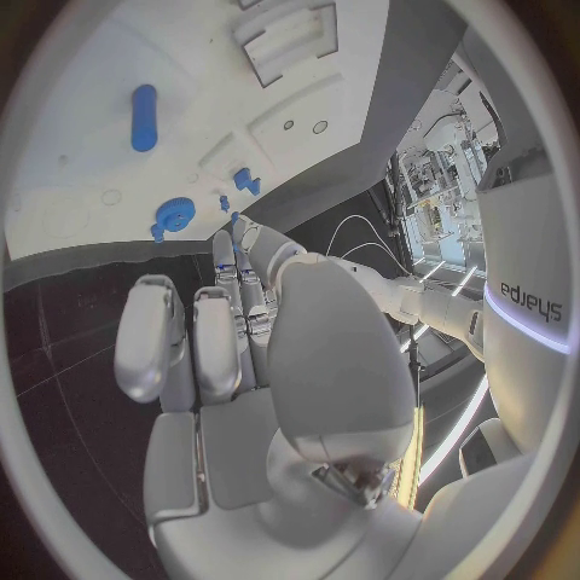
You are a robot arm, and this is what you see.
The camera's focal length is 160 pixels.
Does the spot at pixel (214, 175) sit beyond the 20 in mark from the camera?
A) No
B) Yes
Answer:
A) No
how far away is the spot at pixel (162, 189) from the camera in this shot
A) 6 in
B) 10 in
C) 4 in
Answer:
A) 6 in
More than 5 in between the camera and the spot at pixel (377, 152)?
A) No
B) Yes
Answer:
B) Yes
